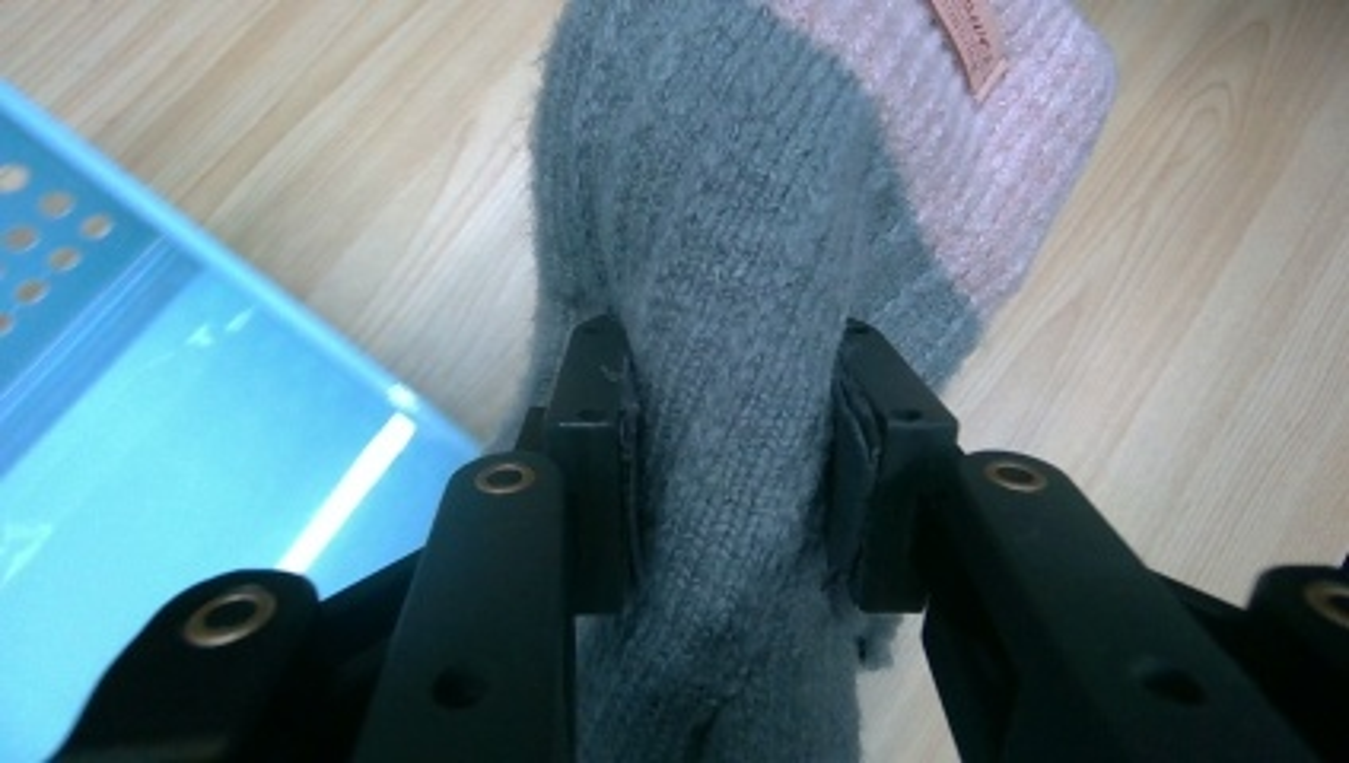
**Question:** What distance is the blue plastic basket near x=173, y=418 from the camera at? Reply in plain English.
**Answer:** 24.7cm from the camera.

